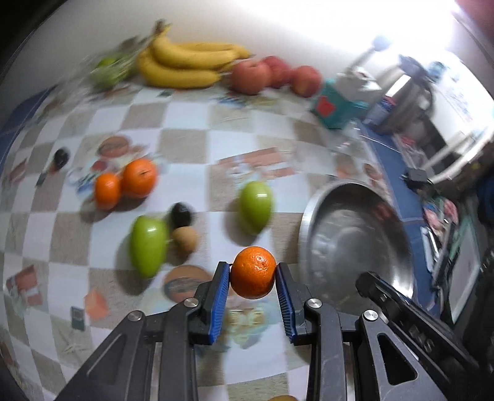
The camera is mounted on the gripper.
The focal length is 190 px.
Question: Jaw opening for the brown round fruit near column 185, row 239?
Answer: It measures about 0.024 metres.

